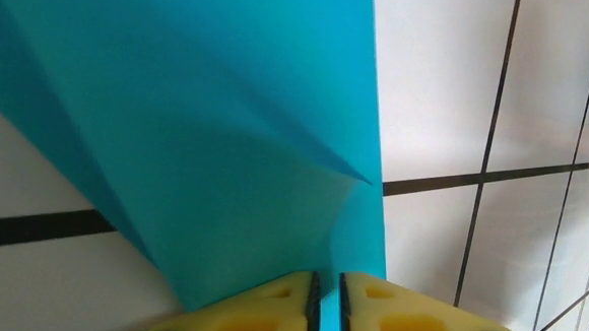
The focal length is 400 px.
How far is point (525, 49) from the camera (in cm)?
14.5
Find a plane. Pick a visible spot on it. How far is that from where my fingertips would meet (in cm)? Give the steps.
Where the fingertips would meet: at (329, 289), depth ~ 9.4 cm
Plane: at (223, 101), depth ~ 7.0 cm
Forward = object depth - fingertip depth = 7.0 - 9.4 = -2.4 cm
Right of the fingertips ~ -1.9 cm
Down from the fingertips ~ -4.2 cm
Straight-line distance = sqrt(forward**2 + right**2 + down**2) = sqrt((-2.4)**2 + (-1.9)**2 + (-4.2)**2) = 5.2 cm
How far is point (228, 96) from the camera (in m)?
0.071
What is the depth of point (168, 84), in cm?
6.3
